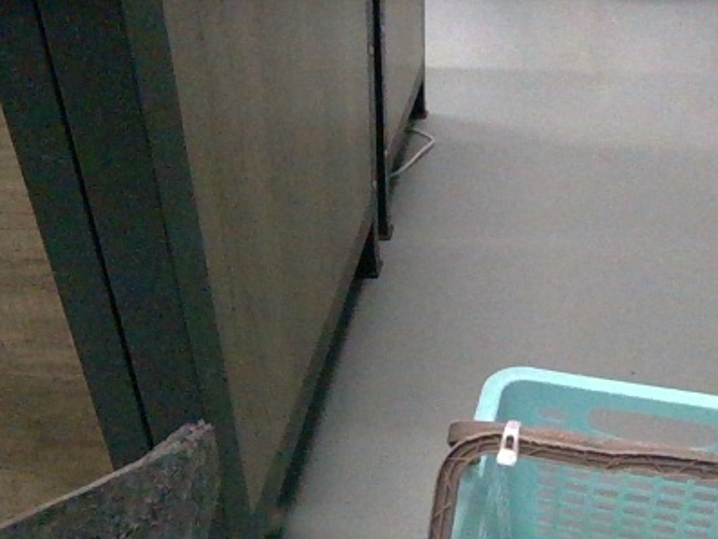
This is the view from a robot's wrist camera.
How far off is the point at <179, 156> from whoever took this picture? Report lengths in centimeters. It's 40.9 centimeters away.
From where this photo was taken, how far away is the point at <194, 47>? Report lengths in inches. I'd say 17.0 inches.
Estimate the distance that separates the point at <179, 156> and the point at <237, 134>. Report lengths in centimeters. Approximately 10.7 centimeters.
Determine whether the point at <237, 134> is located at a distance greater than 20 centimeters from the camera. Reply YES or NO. YES.
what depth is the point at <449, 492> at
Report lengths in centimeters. Maybe 41.0 centimeters.
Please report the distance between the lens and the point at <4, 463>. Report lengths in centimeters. Roughly 54.2 centimeters from the viewpoint.
